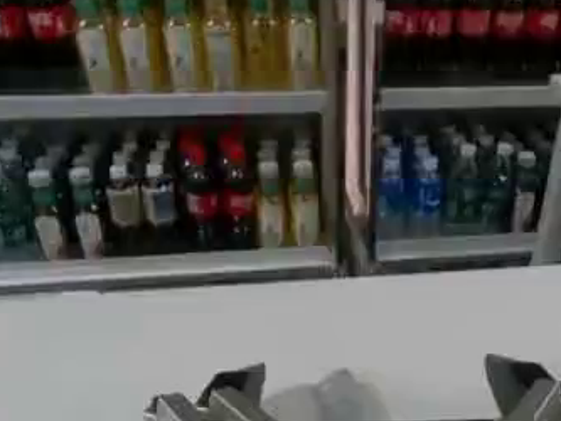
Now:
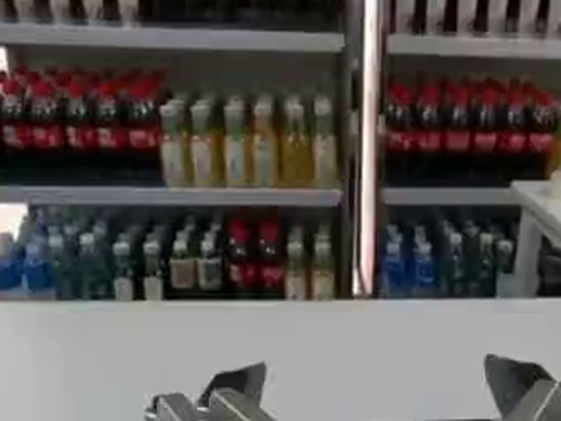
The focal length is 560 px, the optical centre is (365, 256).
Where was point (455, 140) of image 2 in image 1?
[471, 22]
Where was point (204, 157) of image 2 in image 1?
[138, 50]
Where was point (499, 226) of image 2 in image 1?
[514, 133]
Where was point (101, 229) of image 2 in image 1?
[11, 153]
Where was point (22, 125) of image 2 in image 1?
out of view
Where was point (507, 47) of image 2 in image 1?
out of view
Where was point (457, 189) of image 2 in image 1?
[473, 87]
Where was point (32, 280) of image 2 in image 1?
out of view
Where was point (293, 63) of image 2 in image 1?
out of view
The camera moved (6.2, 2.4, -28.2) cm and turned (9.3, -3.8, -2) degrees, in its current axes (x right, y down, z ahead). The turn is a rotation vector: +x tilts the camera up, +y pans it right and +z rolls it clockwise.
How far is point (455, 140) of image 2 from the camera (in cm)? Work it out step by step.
In image 1: (471, 22)
Lens distortion: small
Corrected for the turn = (471, 22) rotated by (-9.3, 3.8, 2) degrees = (510, 124)
Parallax in x = 510 - 455 = 55 px
Pixels from centre = 510 - 365 = 145 px
Depth = (focal length * move right - pixels from centre * move ahead) / parallax = (560 * 6.2 - 145 * (-28.2)) / 55 = (3472 - (-4089)) / 55 = 7561 / 55 = 137.5 cm
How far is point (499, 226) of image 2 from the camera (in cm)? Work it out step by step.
In image 1: (514, 133)
Lens distortion: small
Corrected for the turn = (514, 133) rotated by (-9.3, 3.8, 2) degrees = (554, 230)
Parallax in x = 554 - 499 = 55 px
Pixels from centre = 554 - 365 = 189 px
Depth = (focal length * move right - pixels from centre * move ahead) / parallax = (560 * 6.2 - 189 * (-28.2)) / 55 = (3472 - (-5329.8)) / 55 = 8801.8 / 55 = 160.0 cm
